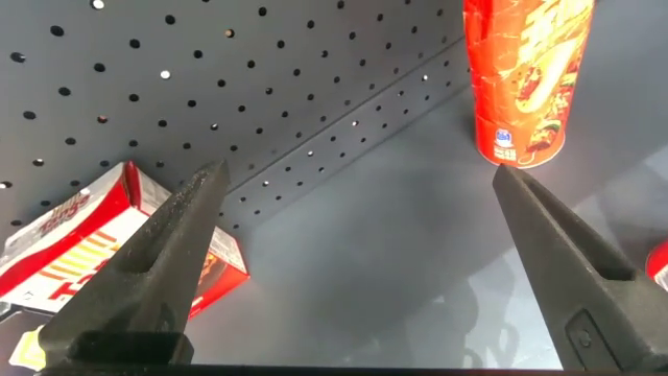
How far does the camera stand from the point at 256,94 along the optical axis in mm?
250

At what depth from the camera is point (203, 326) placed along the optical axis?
29.9cm

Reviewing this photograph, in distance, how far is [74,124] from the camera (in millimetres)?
210

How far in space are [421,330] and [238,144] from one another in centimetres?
19.5

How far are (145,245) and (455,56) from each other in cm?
30.9

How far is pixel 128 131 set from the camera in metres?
0.227

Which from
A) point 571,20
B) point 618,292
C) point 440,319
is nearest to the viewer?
point 618,292

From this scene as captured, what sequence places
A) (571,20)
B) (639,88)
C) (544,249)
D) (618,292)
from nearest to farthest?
(618,292) < (544,249) < (571,20) < (639,88)

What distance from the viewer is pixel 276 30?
0.226 metres

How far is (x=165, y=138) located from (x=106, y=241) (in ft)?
0.259

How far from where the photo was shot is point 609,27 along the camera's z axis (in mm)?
331

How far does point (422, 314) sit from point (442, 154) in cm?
14.5

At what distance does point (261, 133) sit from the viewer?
27.4 centimetres

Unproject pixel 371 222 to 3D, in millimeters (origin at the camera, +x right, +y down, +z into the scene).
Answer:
(33, 27, 299)

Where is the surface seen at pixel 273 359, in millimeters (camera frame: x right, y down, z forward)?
(-46, 130, 263)

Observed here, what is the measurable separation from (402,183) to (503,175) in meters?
0.191

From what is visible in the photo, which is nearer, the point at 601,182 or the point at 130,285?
the point at 130,285

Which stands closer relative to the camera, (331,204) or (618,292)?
(618,292)

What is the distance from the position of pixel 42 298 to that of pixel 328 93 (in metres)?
0.242

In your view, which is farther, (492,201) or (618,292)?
(492,201)

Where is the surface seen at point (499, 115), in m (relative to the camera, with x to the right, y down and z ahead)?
(0.113, -0.053, 0.232)

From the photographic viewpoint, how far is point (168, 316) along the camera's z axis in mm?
82

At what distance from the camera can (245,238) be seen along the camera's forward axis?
0.337 m
